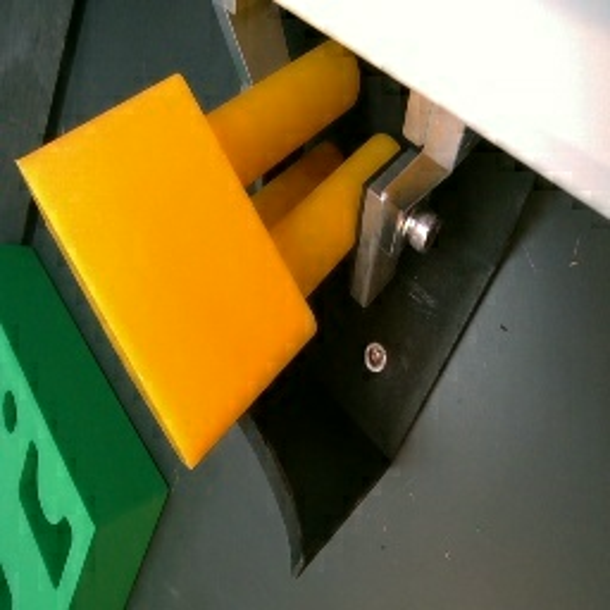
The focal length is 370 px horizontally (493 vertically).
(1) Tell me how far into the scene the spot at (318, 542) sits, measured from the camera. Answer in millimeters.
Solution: ~104 millimeters
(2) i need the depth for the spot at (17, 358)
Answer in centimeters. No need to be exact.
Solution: ~24 centimeters
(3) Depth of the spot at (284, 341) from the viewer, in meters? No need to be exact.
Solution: ~0.10 meters
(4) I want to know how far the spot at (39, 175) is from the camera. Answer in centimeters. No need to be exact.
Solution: ~8 centimeters
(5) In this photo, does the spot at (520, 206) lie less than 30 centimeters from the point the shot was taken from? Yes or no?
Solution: yes
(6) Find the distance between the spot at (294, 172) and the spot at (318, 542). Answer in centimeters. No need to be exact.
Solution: ~10 centimeters
